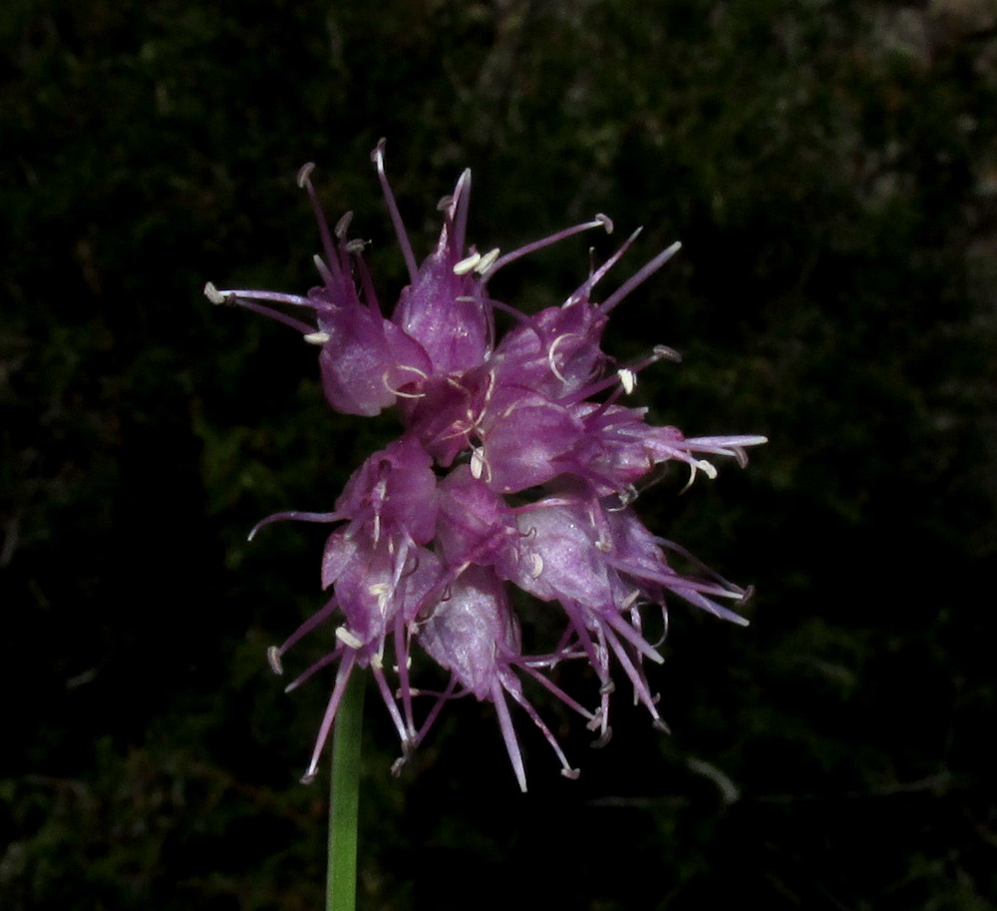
Estimate the distance that separates the allium nebularum specimen at (485, 482) and the protruding stamen at (394, 211). [cm] Roughly is fine. Just the number.
1
What distance is the protruding stamen at (394, 211) from the camera at? [cm] Roughly is fine. Just the number.
6
How much distance separates the camera from the allium nebularum specimen? [cm] Roughly is fine. Just the number.
6
how wide is the allium nebularum specimen, more than 6 cm? (yes/no)
no
